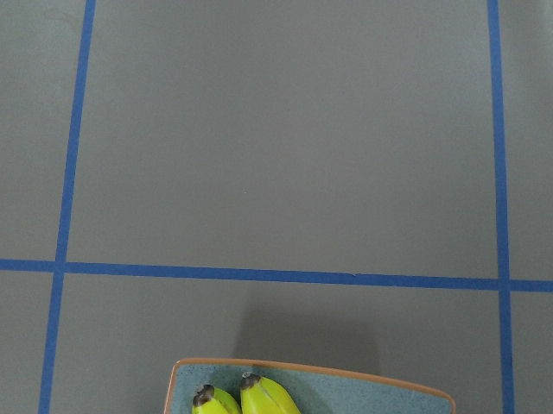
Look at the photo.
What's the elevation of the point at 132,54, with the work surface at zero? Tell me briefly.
Its height is 0.0 centimeters.

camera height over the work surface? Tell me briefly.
It's 37.2 centimeters up.

